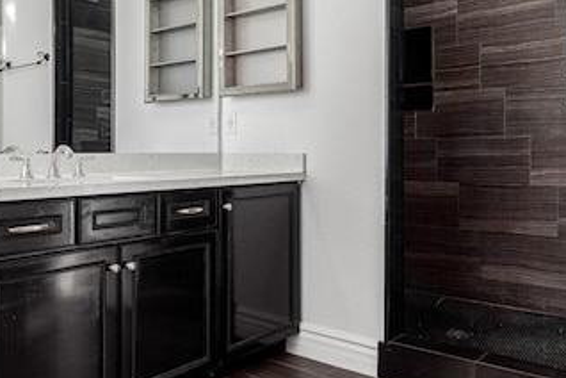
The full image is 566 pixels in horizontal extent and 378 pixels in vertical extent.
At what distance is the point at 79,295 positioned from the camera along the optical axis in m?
1.90

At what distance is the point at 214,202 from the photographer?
2367mm

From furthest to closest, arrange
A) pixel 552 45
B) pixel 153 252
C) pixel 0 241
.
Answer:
1. pixel 552 45
2. pixel 153 252
3. pixel 0 241

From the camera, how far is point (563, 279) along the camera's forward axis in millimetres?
3030

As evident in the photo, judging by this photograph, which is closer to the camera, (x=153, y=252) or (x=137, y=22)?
(x=153, y=252)

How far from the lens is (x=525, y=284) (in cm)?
316

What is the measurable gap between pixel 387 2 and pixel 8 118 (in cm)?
164

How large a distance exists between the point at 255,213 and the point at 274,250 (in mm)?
223

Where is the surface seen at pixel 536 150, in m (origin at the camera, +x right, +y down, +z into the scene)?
(1.43, -0.22, 3.09)

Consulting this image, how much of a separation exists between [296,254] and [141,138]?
94 centimetres

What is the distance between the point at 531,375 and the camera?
2.08m

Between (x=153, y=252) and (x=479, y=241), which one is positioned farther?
(x=479, y=241)

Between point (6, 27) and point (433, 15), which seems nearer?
point (6, 27)

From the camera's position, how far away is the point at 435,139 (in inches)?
136

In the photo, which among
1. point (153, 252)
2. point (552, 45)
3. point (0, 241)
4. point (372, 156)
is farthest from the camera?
point (552, 45)

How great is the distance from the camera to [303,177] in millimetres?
2757

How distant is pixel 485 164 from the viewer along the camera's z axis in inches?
129

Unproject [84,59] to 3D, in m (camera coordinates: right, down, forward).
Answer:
(-0.89, -0.58, 2.55)

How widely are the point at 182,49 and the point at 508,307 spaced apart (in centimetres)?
231

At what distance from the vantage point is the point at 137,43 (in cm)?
274

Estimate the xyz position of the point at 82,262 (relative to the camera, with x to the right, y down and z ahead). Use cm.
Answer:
(-65, 24, 190)

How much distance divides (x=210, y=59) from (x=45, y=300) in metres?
1.61

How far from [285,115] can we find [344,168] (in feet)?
1.42
